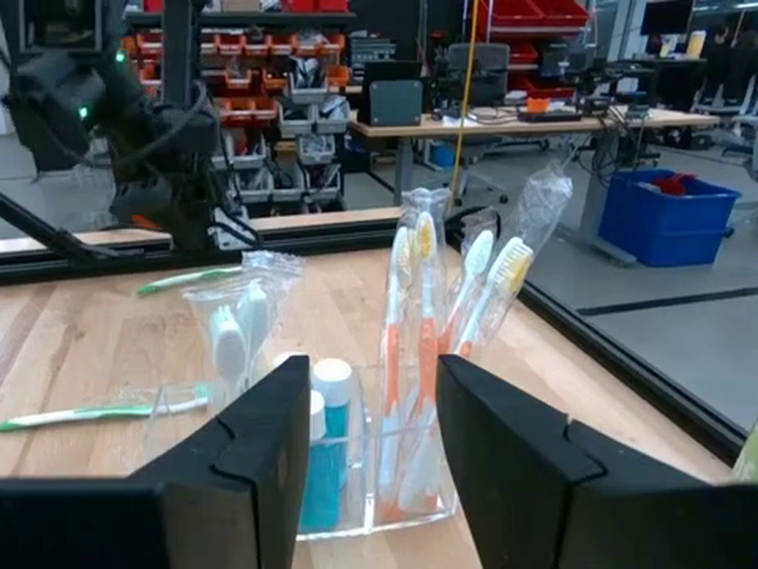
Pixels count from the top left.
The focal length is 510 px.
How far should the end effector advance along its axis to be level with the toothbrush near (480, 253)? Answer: The along-axis distance from the fingertips to the toothbrush near (480, 253) works out to 221 mm.
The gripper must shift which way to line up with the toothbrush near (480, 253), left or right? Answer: For alignment with the toothbrush near (480, 253), the direction of travel is right.
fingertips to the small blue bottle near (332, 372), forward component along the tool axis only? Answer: Along the tool axis, the small blue bottle near (332, 372) sits beyond the tool tip by 172 mm.
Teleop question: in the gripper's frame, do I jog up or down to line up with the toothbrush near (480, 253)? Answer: To aim directly at the toothbrush near (480, 253), the end effector must shift, in its own frame, down.
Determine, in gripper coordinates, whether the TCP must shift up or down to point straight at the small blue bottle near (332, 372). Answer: To aim directly at the small blue bottle near (332, 372), the end effector must shift, in its own frame, down.
